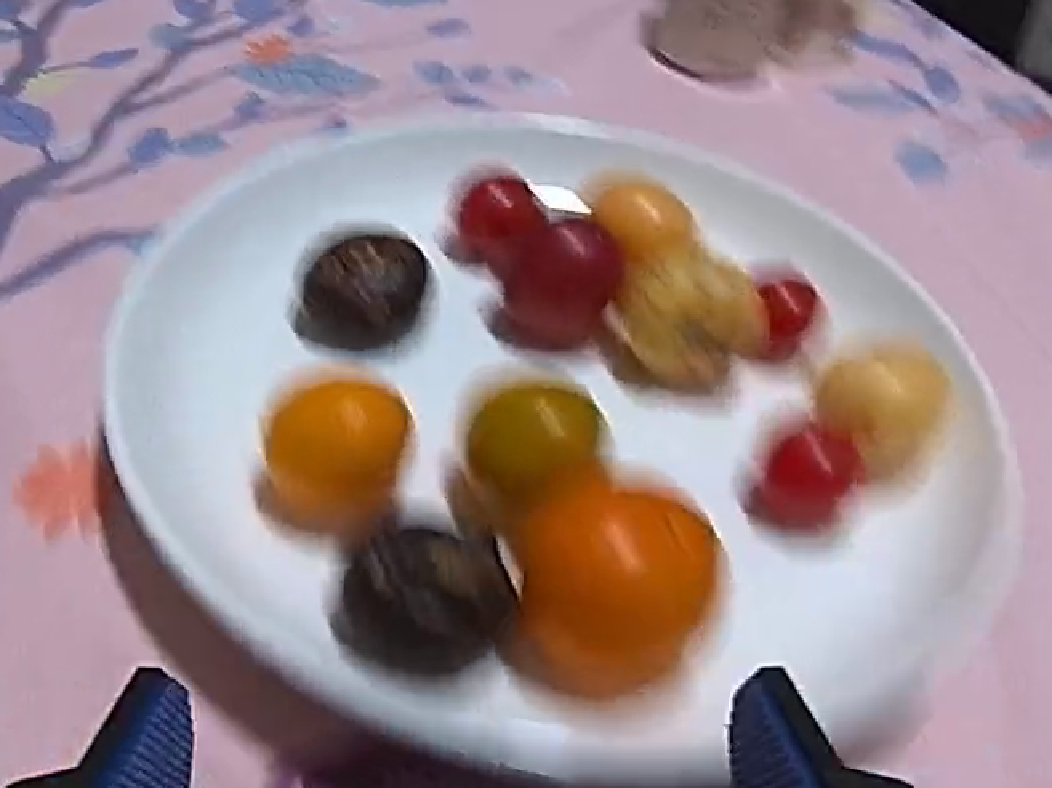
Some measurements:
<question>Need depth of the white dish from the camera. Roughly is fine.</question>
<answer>roughly 9 in</answer>
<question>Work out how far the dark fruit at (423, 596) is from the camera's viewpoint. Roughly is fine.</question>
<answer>roughly 8 in</answer>
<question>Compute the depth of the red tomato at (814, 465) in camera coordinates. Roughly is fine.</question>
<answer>roughly 10 in</answer>
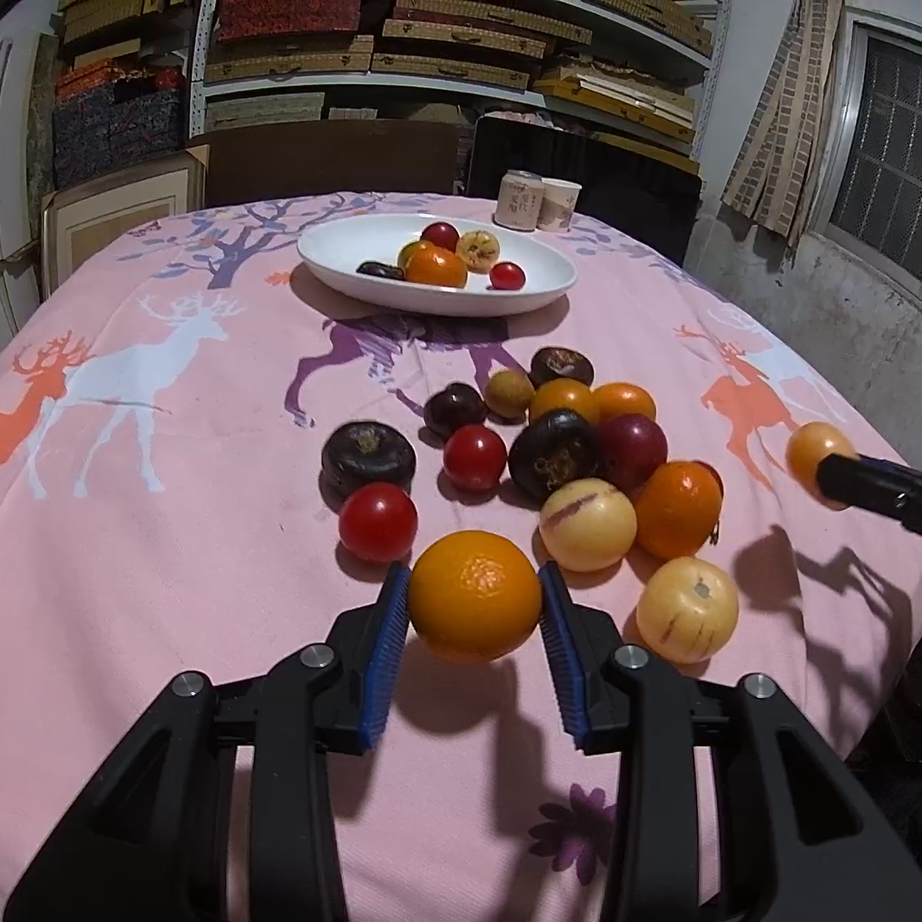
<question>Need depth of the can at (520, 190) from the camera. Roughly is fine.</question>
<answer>roughly 21 in</answer>
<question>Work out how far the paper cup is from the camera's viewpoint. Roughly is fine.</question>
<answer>roughly 22 in</answer>
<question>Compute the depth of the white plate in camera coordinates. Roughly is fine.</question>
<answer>roughly 14 in</answer>
